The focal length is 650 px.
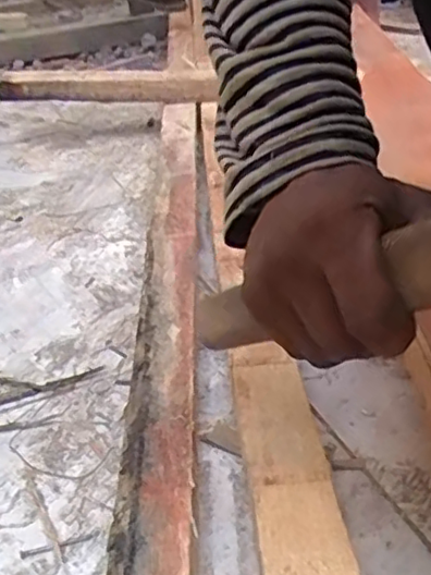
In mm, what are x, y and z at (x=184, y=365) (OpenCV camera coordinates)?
(-26, 68, 546)

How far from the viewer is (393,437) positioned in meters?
0.496

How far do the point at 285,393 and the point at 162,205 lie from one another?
1.326 ft

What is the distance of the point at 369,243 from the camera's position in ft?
0.907

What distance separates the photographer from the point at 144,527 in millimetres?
392

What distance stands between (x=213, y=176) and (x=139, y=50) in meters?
1.174

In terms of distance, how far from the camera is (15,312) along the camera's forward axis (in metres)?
0.720

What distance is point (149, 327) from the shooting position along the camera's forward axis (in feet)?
1.978

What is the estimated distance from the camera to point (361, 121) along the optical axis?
349mm

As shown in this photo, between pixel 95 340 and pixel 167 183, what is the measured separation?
30.8 cm

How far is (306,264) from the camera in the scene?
285 mm

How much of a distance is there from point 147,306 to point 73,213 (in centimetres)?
36.5

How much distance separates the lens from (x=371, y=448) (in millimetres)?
489

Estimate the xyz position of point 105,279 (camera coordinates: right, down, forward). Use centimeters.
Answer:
(-12.7, -0.4, 77.0)

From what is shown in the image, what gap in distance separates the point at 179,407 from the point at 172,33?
131.5 centimetres

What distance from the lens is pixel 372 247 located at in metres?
0.276

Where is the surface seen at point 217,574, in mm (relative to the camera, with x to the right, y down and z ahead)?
(1, 188, 400)

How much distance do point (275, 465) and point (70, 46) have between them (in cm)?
181.3
